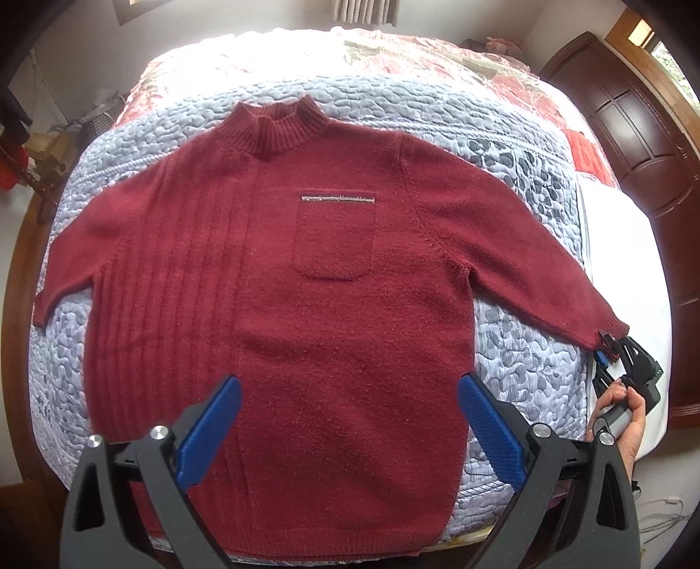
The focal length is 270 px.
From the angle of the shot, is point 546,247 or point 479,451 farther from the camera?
point 546,247

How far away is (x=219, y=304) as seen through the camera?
0.868 ft

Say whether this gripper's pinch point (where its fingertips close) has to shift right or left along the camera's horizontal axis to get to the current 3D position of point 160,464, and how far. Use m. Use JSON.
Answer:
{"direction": "left", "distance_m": 0.055}

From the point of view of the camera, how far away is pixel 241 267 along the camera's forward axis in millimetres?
278

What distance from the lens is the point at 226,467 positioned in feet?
0.76

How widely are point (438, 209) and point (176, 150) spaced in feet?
1.25

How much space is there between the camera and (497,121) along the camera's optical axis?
31.2 cm

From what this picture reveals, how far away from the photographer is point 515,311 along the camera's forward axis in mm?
295

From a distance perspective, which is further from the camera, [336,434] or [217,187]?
[217,187]

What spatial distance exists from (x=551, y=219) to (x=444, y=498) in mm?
431

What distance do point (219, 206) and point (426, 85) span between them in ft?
1.20

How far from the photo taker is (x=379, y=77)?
0.32 metres

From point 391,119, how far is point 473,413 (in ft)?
1.20

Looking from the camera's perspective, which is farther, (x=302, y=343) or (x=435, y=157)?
(x=435, y=157)

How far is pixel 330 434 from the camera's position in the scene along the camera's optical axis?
245 millimetres

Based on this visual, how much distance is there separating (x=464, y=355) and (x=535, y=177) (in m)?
0.32

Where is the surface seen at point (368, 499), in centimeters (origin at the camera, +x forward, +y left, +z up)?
(23.8, -2.0, -22.4)

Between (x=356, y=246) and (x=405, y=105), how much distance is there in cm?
23.6

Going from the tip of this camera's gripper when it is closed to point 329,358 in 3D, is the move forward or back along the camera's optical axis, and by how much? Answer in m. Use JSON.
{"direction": "forward", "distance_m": 0.130}

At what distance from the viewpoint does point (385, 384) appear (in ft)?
0.85

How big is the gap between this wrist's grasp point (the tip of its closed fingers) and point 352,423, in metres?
0.15

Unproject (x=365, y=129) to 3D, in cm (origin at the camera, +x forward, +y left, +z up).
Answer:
(29.9, -2.0, 21.7)

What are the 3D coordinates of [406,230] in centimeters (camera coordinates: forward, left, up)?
(29.3, -6.4, 7.6)

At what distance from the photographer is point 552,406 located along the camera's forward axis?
27.7cm

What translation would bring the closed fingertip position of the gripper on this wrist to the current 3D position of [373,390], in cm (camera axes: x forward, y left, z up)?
(12.7, -2.4, -5.8)
